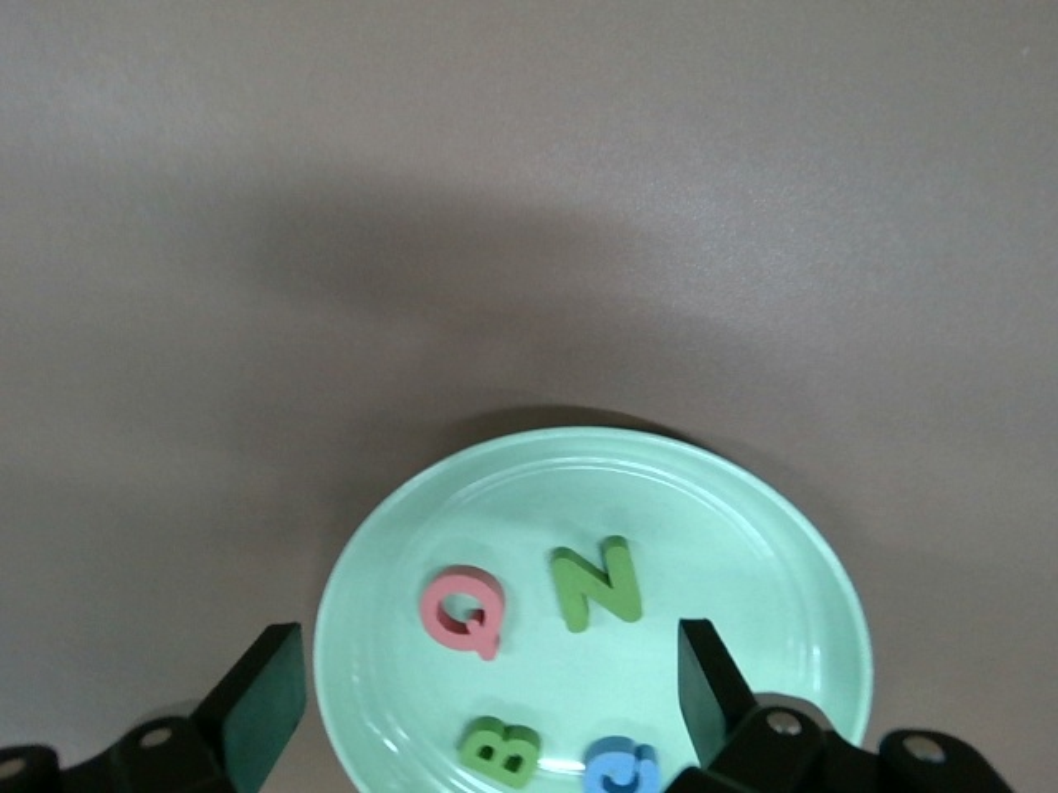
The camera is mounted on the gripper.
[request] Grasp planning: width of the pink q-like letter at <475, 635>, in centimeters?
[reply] Looks like 3.1 cm.
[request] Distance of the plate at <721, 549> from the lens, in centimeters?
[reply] Close to 23.0 cm.
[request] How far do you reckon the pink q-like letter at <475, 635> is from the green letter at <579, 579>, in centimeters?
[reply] That's roughly 4.7 cm.
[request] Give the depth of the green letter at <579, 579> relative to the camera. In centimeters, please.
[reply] Looks like 23.4 cm.
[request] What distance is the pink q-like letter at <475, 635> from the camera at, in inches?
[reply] Close to 9.6 in.
